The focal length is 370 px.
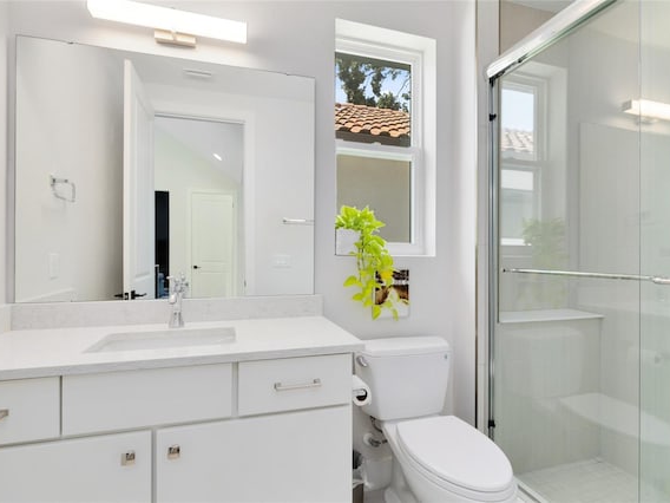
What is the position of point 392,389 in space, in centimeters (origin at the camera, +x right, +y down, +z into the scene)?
(25, 59, 159)

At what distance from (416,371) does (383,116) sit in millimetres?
1337

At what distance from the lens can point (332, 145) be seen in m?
1.74

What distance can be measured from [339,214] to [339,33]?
93cm

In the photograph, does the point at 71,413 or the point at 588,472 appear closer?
the point at 71,413

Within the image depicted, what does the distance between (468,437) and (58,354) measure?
1.41m

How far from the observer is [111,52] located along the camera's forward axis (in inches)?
55.8

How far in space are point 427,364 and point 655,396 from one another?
2.86 feet

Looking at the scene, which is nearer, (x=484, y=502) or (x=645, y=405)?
(x=484, y=502)

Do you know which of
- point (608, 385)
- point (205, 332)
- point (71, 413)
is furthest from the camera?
point (608, 385)

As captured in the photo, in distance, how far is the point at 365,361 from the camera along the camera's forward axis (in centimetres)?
159

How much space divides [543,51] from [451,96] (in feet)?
1.44

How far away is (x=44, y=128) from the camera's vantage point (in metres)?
1.34

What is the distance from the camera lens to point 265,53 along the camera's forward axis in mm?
1620

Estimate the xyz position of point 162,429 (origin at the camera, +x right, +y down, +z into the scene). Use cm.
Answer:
(-47, 49, 99)

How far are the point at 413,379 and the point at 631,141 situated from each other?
1328 mm

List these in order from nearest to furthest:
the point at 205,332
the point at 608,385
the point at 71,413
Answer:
the point at 71,413 → the point at 205,332 → the point at 608,385

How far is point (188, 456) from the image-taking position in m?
1.01

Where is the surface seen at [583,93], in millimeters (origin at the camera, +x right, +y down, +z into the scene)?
(1102, -699, 1670)

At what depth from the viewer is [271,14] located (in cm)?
162

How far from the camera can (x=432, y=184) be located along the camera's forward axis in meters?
1.97

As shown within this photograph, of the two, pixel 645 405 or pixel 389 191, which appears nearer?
pixel 645 405

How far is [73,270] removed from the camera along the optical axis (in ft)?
4.53
